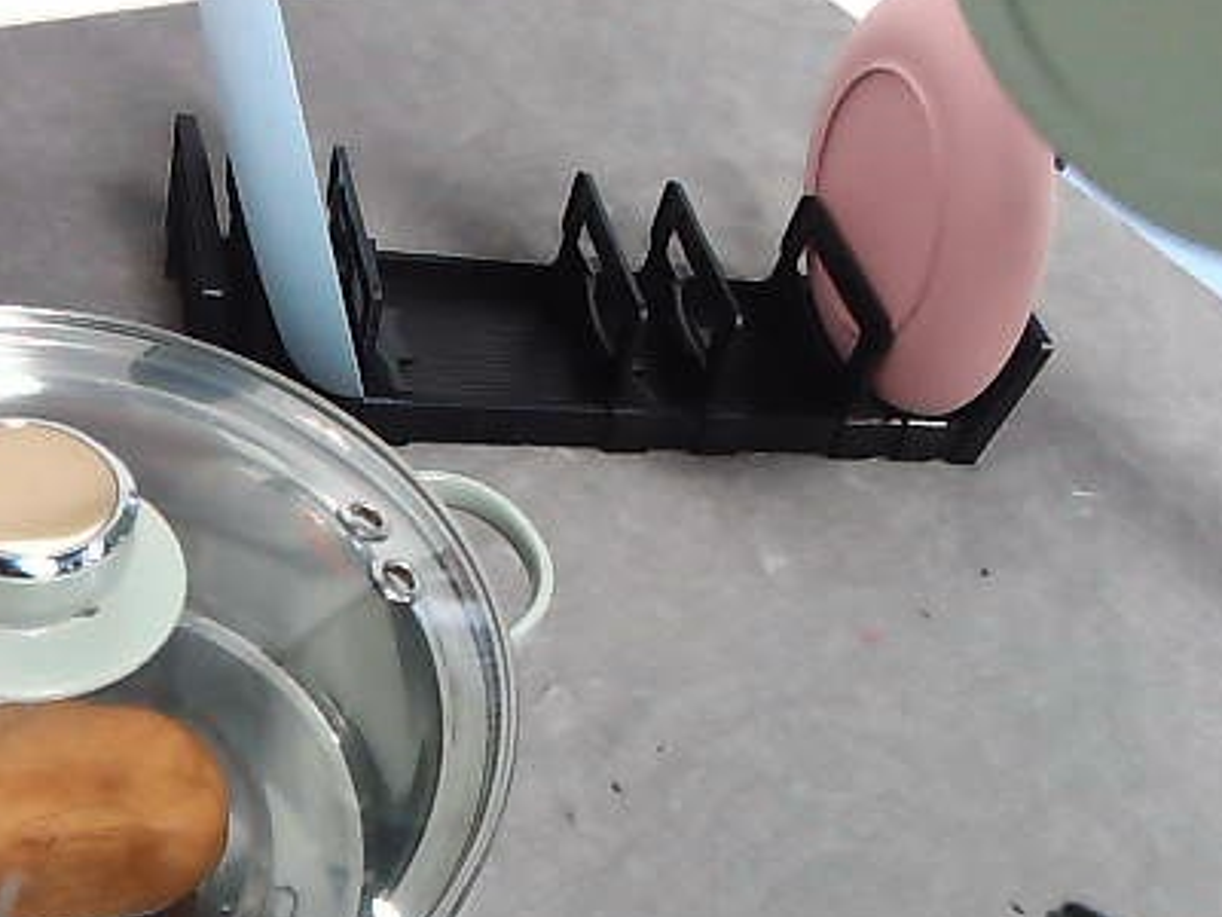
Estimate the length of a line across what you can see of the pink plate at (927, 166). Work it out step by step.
Real span ≈ 17.7 cm
Opposite edges: (874, 9), (998, 370)
Span in pixels = √((998 − 874)² + (370 − 9)²) = 382 px
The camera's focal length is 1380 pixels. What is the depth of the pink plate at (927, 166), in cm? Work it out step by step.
Distance from the camera = focal length × real span ÷ span in pixels = 1380 × 17.7 ÷ 382 = 63.9 cm
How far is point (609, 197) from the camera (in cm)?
81.2
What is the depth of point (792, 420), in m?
0.683
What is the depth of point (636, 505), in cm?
64.6
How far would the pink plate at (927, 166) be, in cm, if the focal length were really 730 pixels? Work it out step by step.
Distance from the camera = focal length × real span ÷ span in pixels = 730 × 17.7 ÷ 382 = 33.8 cm
